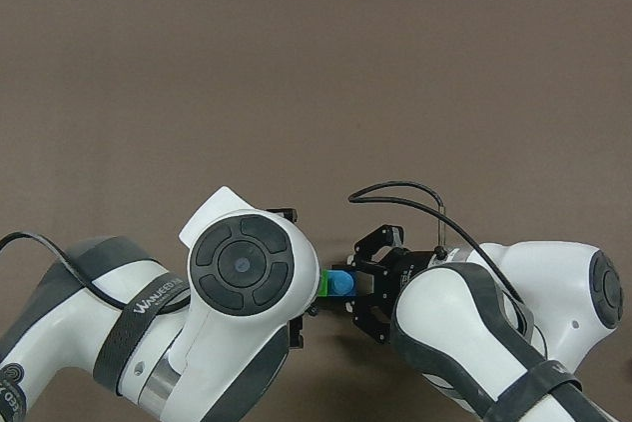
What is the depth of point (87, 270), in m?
0.48
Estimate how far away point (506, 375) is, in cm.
47.1
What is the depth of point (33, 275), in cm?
85.0
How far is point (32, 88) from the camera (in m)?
0.88
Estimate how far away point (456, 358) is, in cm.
50.2
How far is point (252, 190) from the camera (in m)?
0.88
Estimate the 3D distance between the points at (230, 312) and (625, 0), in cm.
73.4
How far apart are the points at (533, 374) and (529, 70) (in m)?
0.55
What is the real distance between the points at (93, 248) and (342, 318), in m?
0.40
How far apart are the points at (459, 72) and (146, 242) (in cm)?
45.9
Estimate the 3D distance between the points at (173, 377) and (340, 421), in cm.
39.4
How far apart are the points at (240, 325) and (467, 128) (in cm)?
52.8
